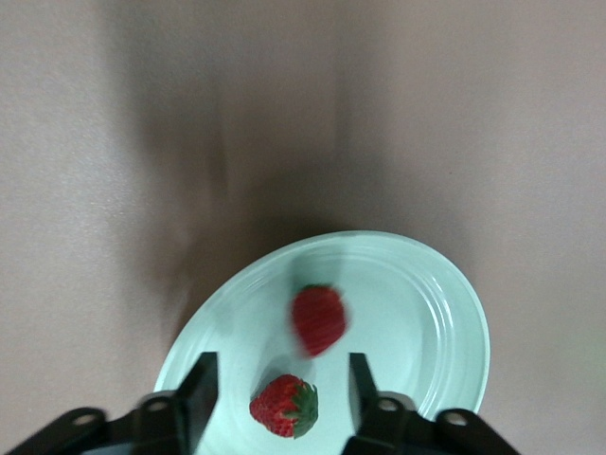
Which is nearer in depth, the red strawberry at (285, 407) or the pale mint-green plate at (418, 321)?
I'd say the red strawberry.
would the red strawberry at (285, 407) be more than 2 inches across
No.
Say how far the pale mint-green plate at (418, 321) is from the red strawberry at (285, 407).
Estimated: 96 millimetres.
